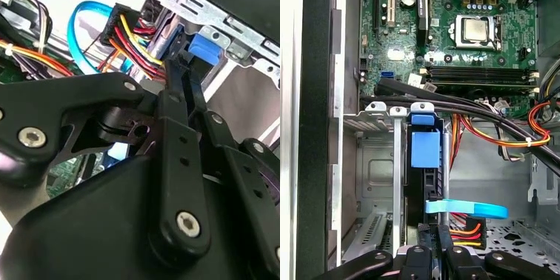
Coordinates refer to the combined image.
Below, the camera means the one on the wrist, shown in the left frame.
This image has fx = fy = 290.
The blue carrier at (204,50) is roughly 1 centimetre across.
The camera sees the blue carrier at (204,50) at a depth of 15 centimetres.
